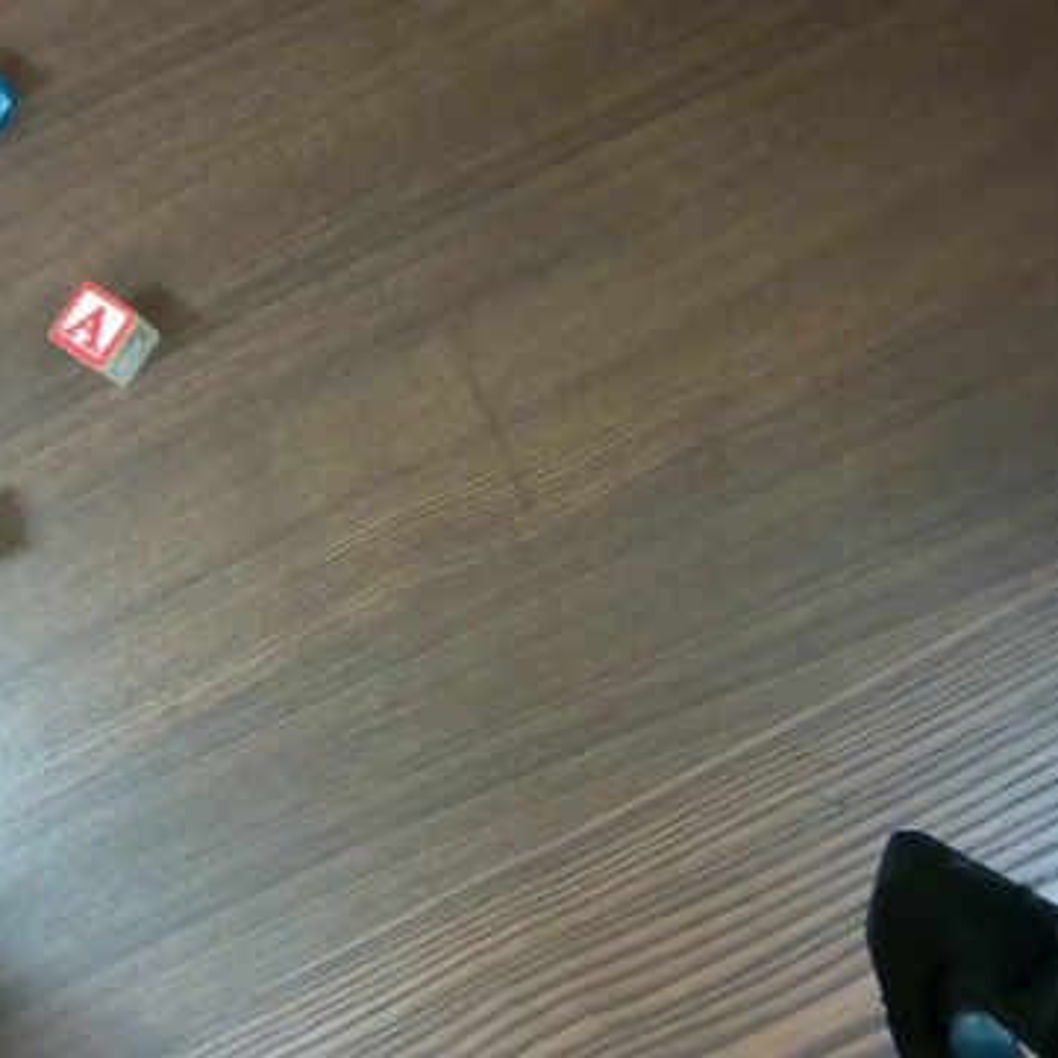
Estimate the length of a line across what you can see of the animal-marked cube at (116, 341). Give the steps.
True size ~ 3.8 cm
Endpoints: (68, 309), (144, 360)
Size in pixels = sqrt((144 - 68)**2 + (360 - 309)**2) = 92 px
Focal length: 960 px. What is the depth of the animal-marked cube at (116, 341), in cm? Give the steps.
Depth = focal length * true size / size in pixels = 960 * 3.8 / 92 = 39.7 cm
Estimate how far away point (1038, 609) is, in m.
0.399
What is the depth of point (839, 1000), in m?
0.389
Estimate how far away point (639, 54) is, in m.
0.440
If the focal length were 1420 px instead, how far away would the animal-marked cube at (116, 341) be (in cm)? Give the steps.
Depth = focal length * true size / size in pixels = 1420 * 3.8 / 92 = 58.7 cm
